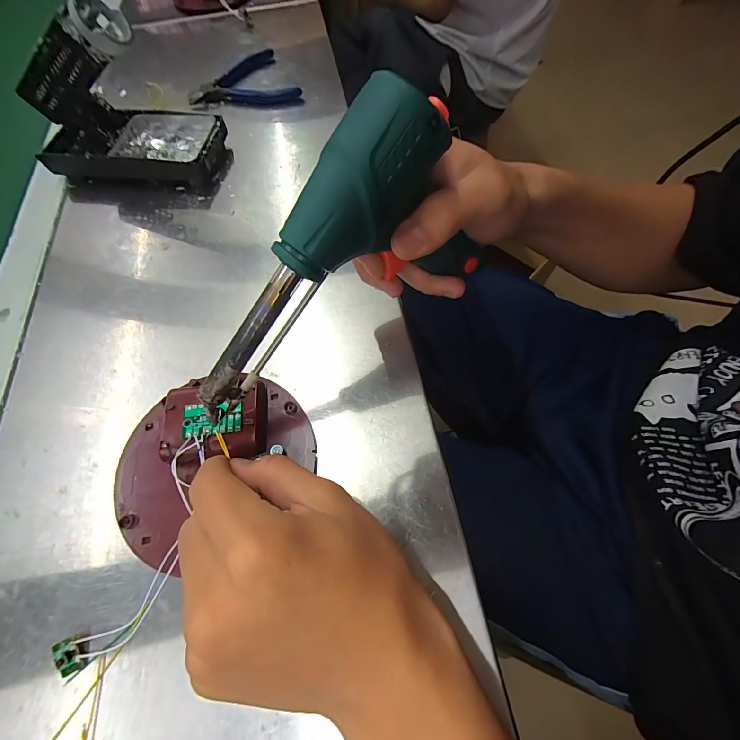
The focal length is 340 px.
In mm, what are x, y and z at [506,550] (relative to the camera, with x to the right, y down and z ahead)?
(125, 165, 315)

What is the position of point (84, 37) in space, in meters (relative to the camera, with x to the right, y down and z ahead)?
(-0.215, -0.251, 0.260)

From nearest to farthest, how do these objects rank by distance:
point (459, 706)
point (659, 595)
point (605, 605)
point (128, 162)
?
point (459, 706) → point (659, 595) → point (605, 605) → point (128, 162)

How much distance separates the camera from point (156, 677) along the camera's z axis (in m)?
0.17

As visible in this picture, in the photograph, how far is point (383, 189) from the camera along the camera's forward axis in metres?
0.14

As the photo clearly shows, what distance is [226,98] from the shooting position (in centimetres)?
40.7

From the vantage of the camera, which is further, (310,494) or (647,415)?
(647,415)

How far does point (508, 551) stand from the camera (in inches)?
12.37

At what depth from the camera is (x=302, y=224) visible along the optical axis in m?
0.15

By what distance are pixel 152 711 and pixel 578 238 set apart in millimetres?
397

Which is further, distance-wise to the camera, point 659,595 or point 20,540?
point 659,595

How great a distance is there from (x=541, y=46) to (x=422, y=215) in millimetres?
799

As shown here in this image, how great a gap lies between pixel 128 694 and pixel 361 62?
1044 mm

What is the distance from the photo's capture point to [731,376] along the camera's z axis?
28.3 centimetres

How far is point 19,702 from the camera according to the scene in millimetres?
173

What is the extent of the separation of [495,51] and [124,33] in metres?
0.66

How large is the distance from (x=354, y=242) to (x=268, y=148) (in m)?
0.29

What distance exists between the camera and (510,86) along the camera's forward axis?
2.333 feet

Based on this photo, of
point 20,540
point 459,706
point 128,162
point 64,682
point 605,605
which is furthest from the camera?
point 128,162

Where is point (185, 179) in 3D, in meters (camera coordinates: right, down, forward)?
(-0.181, -0.187, 0.337)

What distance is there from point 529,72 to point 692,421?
78.1 centimetres

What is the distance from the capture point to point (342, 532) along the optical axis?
0.14m

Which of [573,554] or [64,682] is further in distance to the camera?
[573,554]
